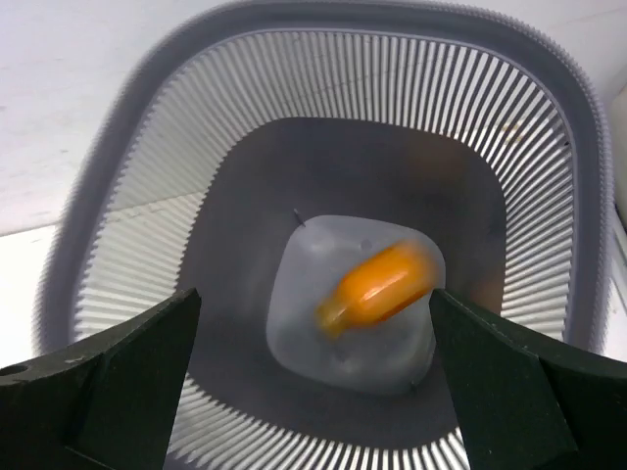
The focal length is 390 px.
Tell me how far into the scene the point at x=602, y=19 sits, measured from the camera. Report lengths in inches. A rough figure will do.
around 14 inches
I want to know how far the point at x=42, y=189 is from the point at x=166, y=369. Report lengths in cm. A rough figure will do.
around 47 centimeters
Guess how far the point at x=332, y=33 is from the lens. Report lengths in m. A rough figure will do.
around 0.22 meters
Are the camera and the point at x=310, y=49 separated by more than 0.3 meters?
no
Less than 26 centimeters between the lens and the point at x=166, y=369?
yes
